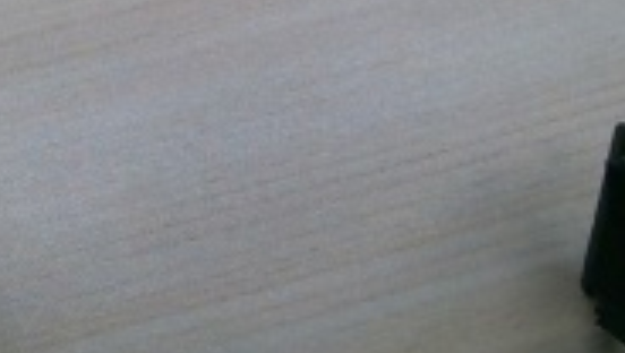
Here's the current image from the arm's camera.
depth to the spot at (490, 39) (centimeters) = 15.1
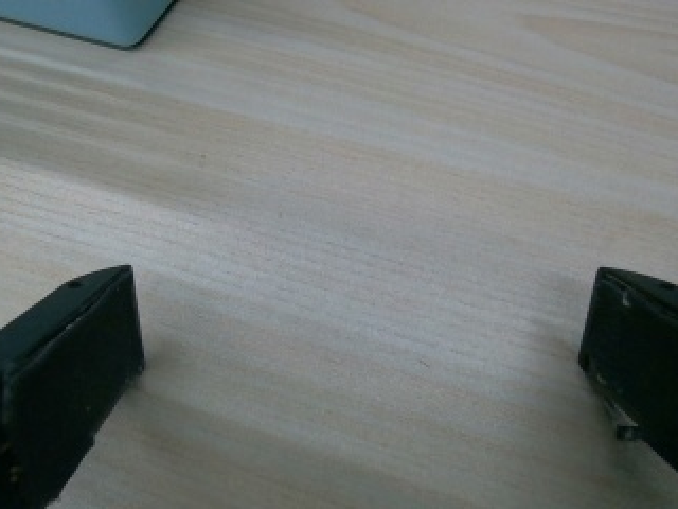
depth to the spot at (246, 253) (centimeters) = 10.7
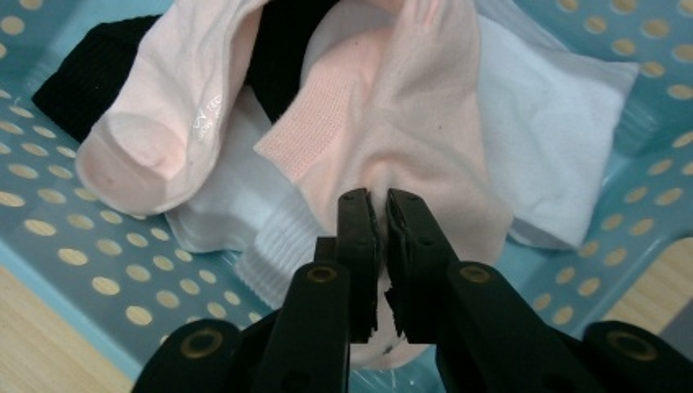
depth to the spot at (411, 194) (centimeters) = 10.7
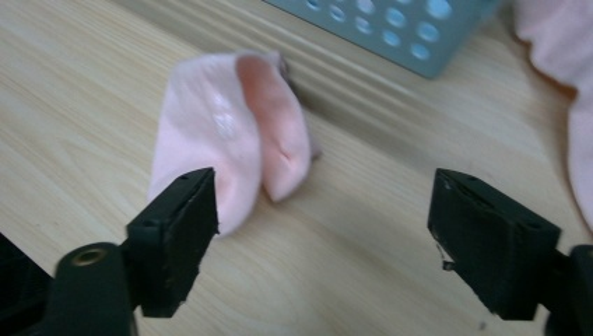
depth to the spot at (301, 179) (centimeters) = 15.6
